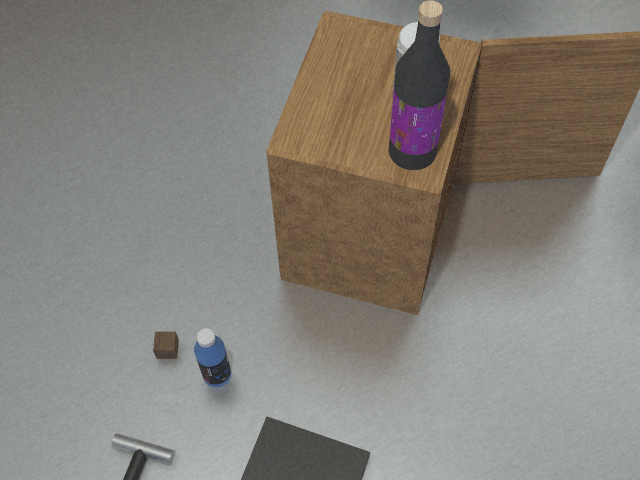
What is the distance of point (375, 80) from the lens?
4.731 feet

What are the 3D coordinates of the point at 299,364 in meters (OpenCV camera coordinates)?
(-0.039, 0.235, 1.632)

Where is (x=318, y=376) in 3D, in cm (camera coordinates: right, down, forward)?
(-0.3, 25.5, 161.9)

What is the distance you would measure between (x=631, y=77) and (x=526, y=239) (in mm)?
380

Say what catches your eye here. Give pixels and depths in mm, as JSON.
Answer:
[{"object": "bottle", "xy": [212, 358], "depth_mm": 1506}]

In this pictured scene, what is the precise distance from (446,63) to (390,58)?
0.948ft

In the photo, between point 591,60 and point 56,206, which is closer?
point 591,60

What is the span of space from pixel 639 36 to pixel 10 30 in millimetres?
1434

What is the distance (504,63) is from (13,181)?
1054 mm

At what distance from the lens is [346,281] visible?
165.0 cm

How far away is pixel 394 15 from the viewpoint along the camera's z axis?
209.4cm

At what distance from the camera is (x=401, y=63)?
3.913ft

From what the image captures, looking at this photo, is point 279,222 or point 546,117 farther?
point 546,117

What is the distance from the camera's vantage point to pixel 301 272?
5.490ft

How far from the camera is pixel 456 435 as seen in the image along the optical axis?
5.110 feet

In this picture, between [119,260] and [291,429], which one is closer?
[291,429]

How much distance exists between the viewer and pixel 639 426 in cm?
156.1

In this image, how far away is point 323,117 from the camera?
4.603 ft
